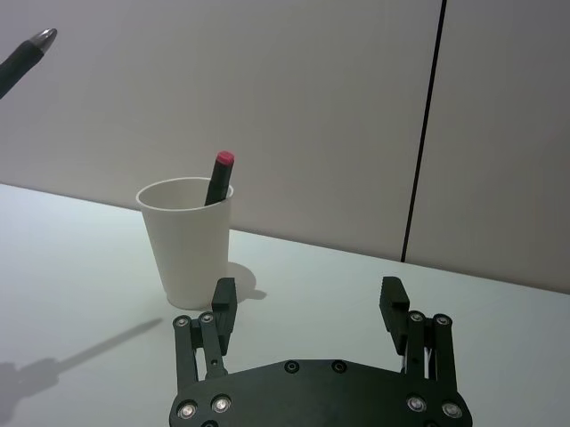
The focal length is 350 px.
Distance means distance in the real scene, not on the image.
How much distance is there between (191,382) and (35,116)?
0.63m

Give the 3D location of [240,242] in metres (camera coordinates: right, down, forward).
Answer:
(-0.064, 0.039, 0.476)

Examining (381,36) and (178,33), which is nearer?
(381,36)

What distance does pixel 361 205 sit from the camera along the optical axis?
430 mm

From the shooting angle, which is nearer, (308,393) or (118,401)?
(308,393)

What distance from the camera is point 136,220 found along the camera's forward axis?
53.4 centimetres

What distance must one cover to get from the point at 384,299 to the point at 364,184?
27.0 cm

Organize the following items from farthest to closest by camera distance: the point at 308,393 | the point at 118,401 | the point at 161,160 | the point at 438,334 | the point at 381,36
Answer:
the point at 161,160 → the point at 381,36 → the point at 118,401 → the point at 438,334 → the point at 308,393

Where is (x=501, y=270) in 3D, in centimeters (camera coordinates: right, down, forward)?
(24.7, 6.6, 39.8)

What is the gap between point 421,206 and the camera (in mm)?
403

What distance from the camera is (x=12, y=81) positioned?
0.20 m

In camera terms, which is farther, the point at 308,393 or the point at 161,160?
the point at 161,160

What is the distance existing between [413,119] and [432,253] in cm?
16.2

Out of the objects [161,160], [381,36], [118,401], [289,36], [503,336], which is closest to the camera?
[118,401]

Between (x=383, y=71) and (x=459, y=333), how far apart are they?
0.881 feet

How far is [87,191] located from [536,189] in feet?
2.13

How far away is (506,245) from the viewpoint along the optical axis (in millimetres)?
385

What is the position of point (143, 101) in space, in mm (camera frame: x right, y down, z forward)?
(-200, -156, 486)

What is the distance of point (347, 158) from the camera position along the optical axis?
0.41 m

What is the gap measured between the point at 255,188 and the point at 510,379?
34.1cm

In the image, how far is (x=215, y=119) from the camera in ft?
1.49

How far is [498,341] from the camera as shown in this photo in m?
0.31

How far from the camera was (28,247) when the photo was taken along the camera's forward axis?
17.77 inches
